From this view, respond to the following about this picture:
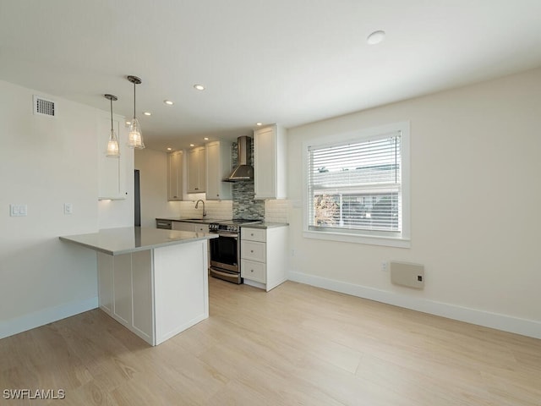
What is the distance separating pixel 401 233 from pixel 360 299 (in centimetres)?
102

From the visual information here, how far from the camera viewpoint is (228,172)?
460 cm

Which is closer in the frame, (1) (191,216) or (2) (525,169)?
(2) (525,169)

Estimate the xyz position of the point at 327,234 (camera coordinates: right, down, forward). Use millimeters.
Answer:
(857, 476, 3383)

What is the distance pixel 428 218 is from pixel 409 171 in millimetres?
600

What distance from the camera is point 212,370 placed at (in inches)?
68.0

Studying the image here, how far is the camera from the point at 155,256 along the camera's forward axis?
2.04 meters

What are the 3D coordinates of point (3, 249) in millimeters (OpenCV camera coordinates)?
(-2607, 459, 2203)

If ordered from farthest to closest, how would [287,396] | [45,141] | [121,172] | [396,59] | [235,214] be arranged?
[235,214] → [121,172] → [45,141] → [396,59] → [287,396]

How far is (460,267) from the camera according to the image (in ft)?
8.10

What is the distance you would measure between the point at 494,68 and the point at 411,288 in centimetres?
241

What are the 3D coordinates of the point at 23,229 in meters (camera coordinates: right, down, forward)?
(-2.54, 0.27, 2.32)

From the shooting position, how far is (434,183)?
260cm

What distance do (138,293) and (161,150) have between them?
157 inches

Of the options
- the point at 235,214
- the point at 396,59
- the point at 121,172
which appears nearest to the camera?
the point at 396,59

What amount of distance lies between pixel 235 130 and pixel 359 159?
2.09 m

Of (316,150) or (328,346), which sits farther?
(316,150)

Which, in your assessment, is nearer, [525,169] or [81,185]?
[525,169]

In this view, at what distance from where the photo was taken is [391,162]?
2.91 m

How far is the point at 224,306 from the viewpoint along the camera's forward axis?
2.81 metres

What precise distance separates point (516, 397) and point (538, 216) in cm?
160

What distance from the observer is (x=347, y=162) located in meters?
3.26

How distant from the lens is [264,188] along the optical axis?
12.3ft
